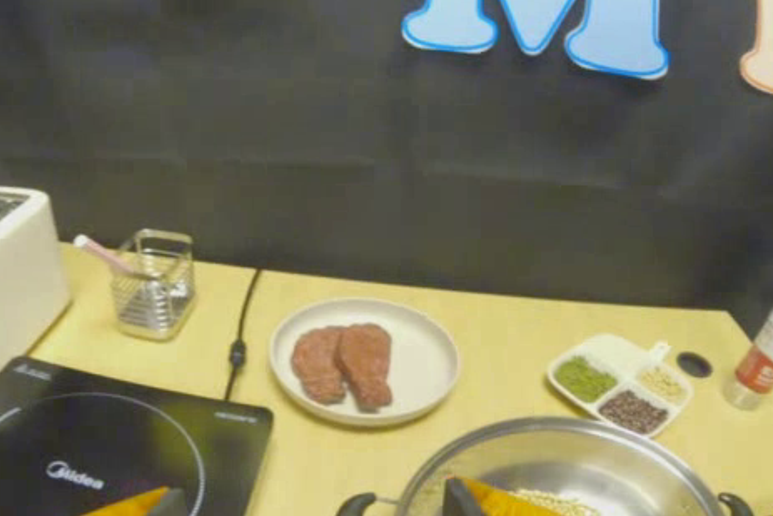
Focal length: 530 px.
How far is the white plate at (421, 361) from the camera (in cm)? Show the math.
Physical span ≈ 22.8 cm
Edges: (269, 351), (458, 372)
Span in the image = √((458 - 269)² + (372 - 351)²) = 190 px
Distance from the camera = focal length · physical span / span in the image = 530 · 22.8 / 190 = 63.6 cm
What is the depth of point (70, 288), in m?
0.736
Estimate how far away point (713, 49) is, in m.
0.590
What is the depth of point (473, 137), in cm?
70.9
